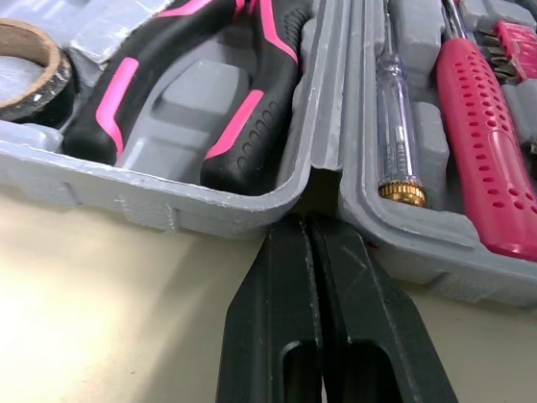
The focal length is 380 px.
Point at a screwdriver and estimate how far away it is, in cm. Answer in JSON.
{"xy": [502, 207], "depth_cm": 9.5}
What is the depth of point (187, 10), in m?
0.124
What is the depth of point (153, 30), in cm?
11.6
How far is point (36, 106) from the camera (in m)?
0.096
